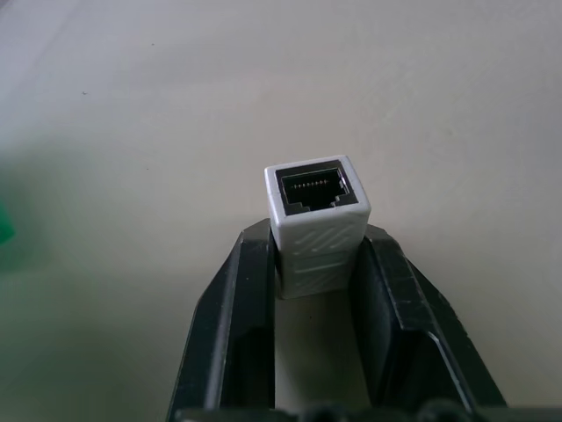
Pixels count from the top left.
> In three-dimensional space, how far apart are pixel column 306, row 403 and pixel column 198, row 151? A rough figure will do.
97 mm.
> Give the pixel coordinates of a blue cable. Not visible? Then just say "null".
null
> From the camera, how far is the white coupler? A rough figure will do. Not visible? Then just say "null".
73 mm.
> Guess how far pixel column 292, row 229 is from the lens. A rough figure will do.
73 mm.
